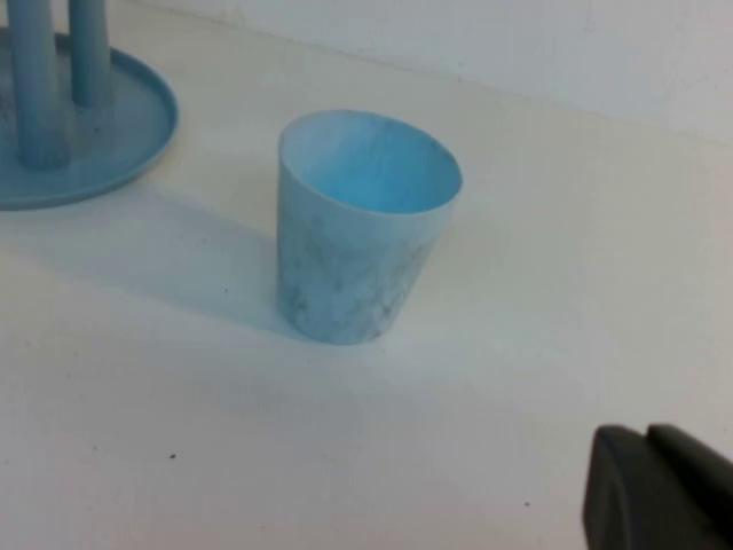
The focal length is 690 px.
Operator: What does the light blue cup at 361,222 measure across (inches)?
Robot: Maybe 2.7 inches.
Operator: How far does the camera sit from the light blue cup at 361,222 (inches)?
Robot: Estimated at 10.2 inches.
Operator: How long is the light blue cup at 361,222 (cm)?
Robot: About 10.4 centimetres.
